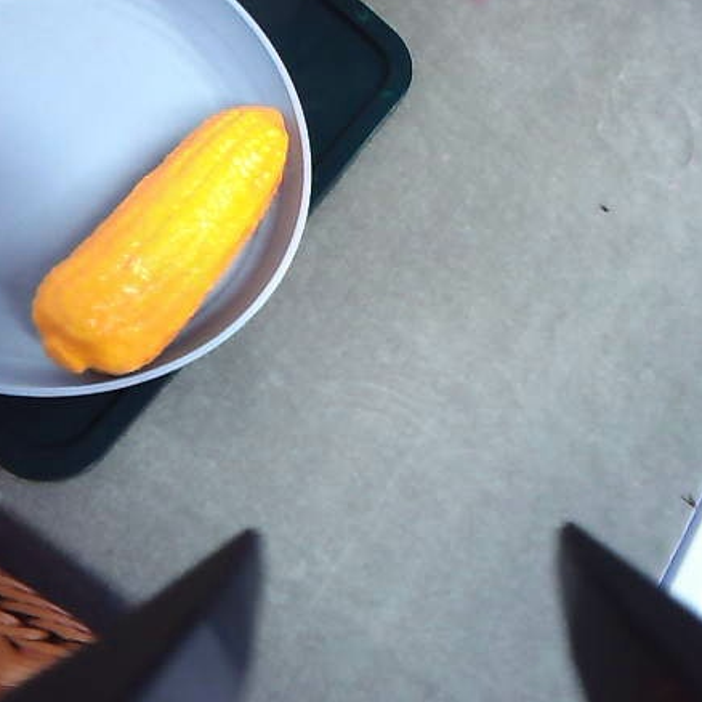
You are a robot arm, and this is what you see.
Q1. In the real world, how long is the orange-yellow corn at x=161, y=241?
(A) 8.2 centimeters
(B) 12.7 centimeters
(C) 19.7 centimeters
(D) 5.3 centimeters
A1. B

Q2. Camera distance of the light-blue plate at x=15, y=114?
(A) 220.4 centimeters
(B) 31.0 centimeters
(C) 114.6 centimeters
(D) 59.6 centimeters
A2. B

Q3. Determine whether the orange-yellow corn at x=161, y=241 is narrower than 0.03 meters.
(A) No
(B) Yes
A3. A

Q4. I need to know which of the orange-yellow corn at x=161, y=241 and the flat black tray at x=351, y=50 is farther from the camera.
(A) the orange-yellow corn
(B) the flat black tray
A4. B

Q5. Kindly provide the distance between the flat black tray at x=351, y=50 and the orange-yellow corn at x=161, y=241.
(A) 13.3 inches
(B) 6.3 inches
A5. B

